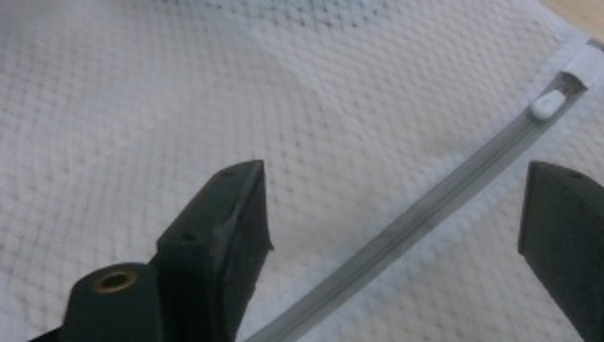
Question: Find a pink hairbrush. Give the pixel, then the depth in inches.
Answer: No pink hairbrush in this image

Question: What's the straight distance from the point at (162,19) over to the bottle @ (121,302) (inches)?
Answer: Not in the image

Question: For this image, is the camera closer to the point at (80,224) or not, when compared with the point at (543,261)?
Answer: No

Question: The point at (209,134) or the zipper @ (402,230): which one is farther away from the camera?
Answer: The point at (209,134)

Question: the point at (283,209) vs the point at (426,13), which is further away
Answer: The point at (426,13)

